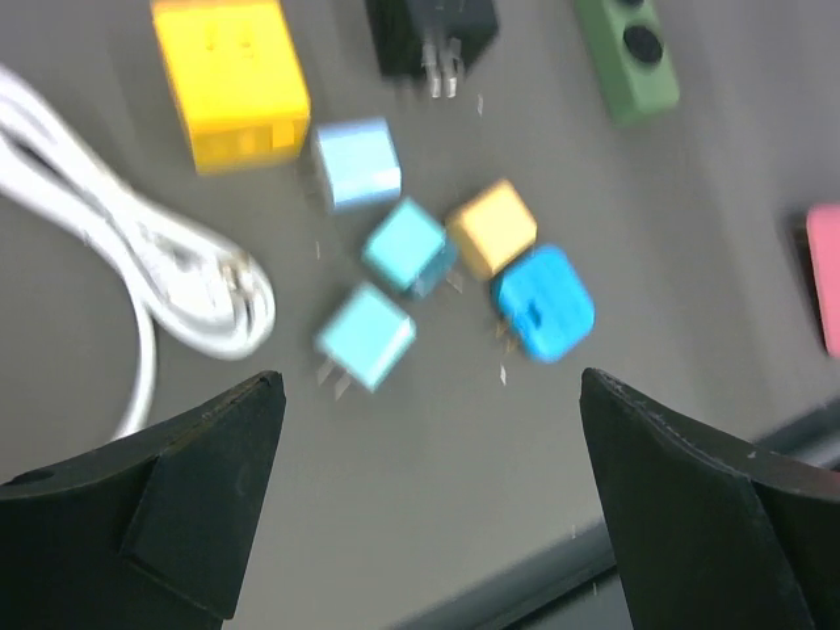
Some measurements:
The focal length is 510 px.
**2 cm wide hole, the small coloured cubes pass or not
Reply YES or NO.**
NO

